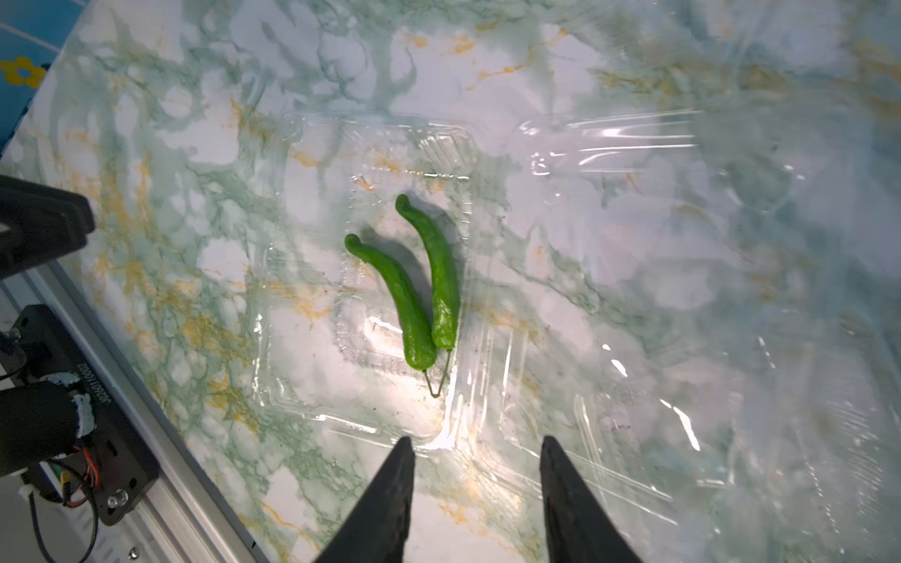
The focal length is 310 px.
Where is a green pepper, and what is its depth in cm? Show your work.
Location: (420, 353)
Edge pixels: (368, 245), (432, 364)
Apparent span = sqrt((432 - 368)^2 + (364 - 245)^2) = 135 px
Real span: about 9.0 cm
Depth = focal length * real span / apparent span = 310 * 9.0 / 135 = 20.7 cm
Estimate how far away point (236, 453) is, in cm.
26.8
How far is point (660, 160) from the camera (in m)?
0.197
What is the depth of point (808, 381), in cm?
18.4
